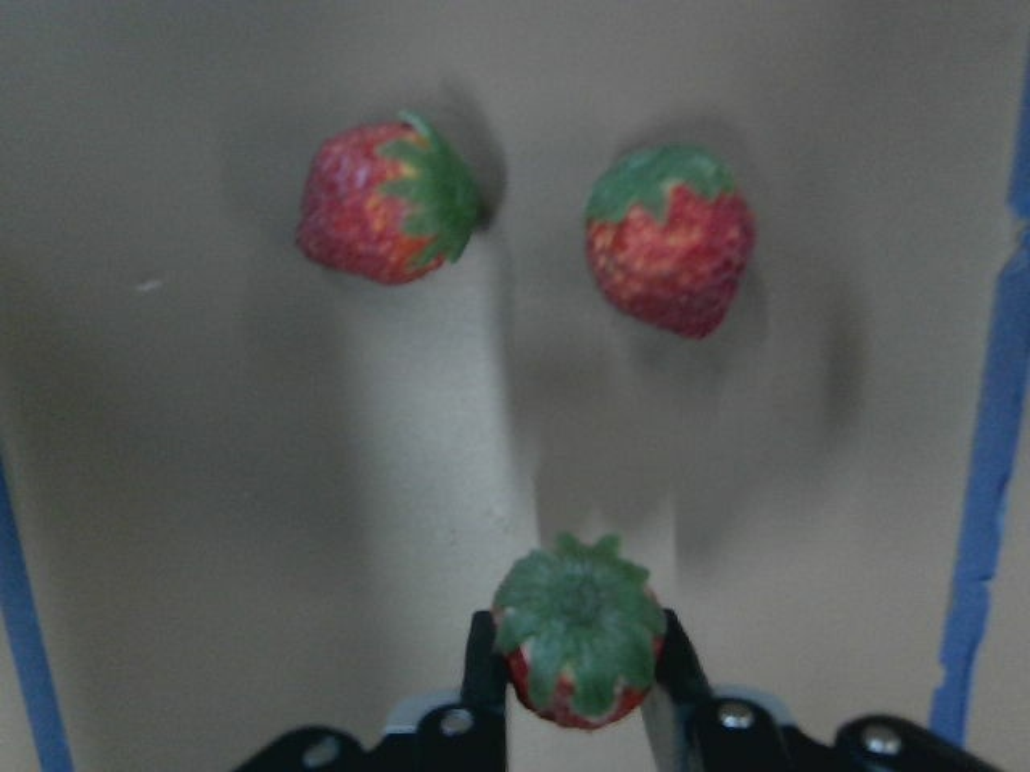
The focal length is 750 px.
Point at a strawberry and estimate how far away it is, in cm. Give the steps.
Pixel: (670, 225)
Edge pixels: (635, 317), (699, 148)
Span in the image = √((699 − 635)² + (317 − 148)²) = 181 px
Physical span ≈ 3.2 cm
Depth = focal length × physical span / span in the image = 750 × 3.2 / 181 = 13.3 cm
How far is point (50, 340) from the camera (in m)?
0.172
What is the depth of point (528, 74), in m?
0.150
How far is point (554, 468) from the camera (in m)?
0.173
